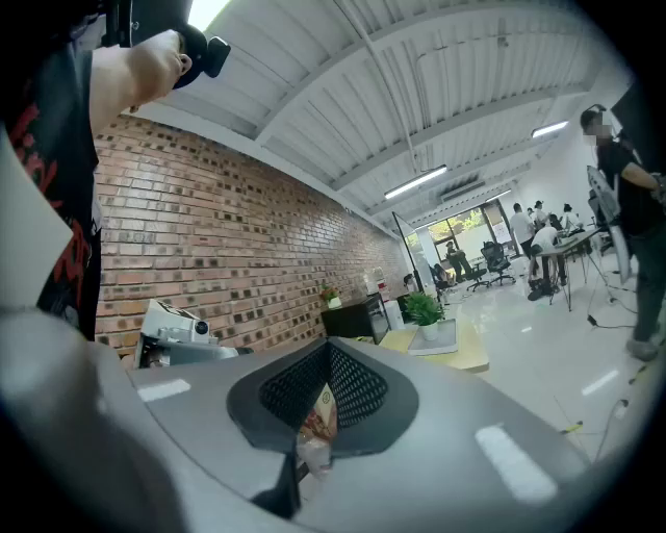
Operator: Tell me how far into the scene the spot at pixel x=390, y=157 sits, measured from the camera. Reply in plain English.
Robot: The estimated depth of the spot at pixel x=390, y=157 from the camera is 1.99 m.
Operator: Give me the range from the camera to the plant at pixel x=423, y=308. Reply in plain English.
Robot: The distance from the camera to the plant at pixel x=423, y=308 is 0.74 m.
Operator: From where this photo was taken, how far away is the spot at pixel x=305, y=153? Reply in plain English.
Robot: From the lens, the spot at pixel x=305, y=153 is about 1.85 m away.
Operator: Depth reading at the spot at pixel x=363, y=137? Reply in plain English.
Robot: The distance from the camera to the spot at pixel x=363, y=137 comes out to 1.78 m.
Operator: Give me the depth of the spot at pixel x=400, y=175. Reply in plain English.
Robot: The estimated depth of the spot at pixel x=400, y=175 from the camera is 2.78 m.
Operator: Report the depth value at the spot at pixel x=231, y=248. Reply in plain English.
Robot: From the look of it, the spot at pixel x=231, y=248 is 0.83 m from the camera.
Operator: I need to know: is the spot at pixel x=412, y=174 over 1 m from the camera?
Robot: Yes
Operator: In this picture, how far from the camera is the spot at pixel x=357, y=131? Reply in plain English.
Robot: From where the picture was taken, the spot at pixel x=357, y=131 is about 1.66 m away.
